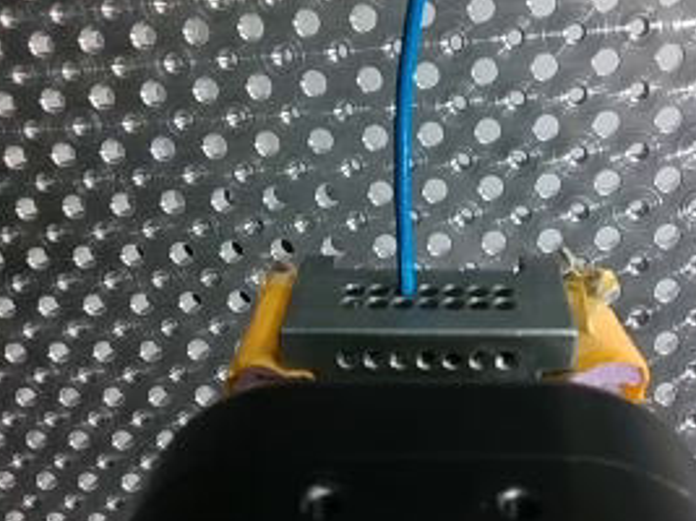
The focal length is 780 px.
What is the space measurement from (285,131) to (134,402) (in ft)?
0.44

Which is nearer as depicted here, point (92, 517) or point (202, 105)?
point (202, 105)

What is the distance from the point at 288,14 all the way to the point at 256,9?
11 mm

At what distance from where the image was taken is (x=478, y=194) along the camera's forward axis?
28.8cm

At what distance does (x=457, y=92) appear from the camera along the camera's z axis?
0.27 metres

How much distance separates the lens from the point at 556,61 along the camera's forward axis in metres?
0.27

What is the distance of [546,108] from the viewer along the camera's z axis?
276mm

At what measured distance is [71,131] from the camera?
307 mm

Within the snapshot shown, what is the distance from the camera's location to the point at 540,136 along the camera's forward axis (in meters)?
0.28

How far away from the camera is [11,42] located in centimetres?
30.3

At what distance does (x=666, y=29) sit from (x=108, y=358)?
25.0 centimetres

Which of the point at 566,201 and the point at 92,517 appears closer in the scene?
the point at 566,201

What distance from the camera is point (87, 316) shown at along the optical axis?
0.33 m

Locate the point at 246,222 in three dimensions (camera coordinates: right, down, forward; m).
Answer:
(-0.038, -0.014, 0.304)

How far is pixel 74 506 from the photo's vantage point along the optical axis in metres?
0.36

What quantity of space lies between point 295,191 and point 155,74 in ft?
0.21

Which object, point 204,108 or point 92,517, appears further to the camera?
point 92,517

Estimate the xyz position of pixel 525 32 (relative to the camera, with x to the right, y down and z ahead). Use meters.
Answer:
(0.061, -0.079, 0.268)

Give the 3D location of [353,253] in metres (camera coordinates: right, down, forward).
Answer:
(0.002, -0.002, 0.302)

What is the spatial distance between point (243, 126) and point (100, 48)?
0.06 meters

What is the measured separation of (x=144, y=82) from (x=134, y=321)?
95 mm
